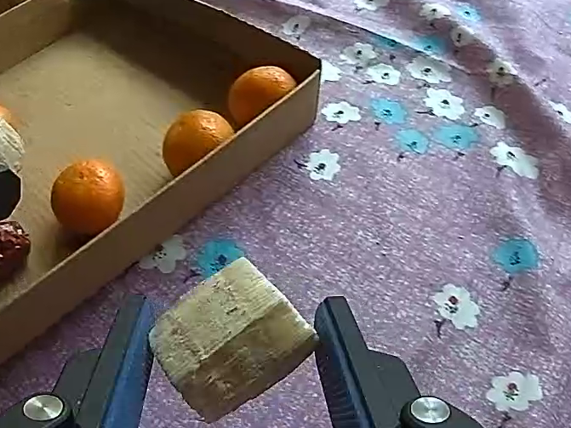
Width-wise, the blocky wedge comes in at 30 millimeters.
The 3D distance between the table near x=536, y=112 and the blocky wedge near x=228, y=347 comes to 231 millimeters.
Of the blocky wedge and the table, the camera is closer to the blocky wedge.
